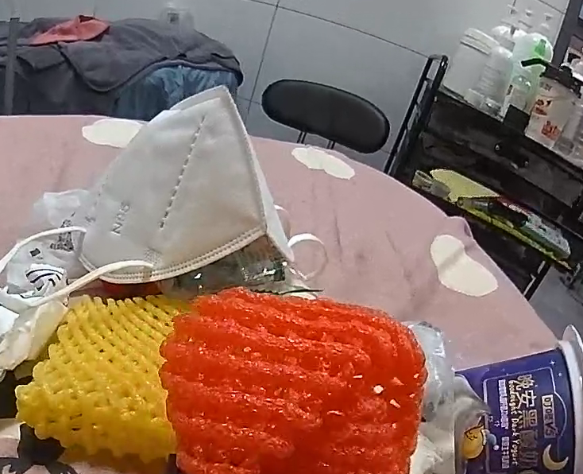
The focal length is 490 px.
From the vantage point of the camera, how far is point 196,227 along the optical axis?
0.659 feet

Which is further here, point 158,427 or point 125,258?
point 125,258

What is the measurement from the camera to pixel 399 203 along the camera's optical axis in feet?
1.502

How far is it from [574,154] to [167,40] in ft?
2.741

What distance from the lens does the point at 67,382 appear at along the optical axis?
0.139m

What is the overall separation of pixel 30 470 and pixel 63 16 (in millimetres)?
1691

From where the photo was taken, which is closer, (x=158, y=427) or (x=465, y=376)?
(x=158, y=427)

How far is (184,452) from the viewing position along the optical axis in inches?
3.79

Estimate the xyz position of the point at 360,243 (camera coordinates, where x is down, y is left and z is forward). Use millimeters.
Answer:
(4, -53, 371)

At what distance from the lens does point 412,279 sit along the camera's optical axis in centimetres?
35.7

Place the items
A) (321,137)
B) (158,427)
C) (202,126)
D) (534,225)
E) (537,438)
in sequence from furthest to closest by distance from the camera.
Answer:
(321,137), (534,225), (202,126), (537,438), (158,427)

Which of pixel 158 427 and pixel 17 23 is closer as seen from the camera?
pixel 158 427

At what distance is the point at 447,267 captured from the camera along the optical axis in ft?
1.230

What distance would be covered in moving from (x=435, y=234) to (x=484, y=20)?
101.9 cm

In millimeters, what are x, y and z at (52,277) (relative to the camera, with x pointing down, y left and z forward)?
(14, 101, 190)

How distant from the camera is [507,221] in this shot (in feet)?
2.410

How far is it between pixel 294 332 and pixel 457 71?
1014 millimetres

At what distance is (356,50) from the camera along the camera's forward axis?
50.24 inches

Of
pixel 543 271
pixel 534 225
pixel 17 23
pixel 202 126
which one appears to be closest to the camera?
pixel 202 126

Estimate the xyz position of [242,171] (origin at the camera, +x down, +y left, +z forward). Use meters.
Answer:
(-0.026, 0.019, 0.194)

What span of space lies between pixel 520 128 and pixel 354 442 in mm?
852

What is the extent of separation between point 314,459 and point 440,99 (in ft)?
2.716

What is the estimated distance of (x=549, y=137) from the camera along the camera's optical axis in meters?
0.785
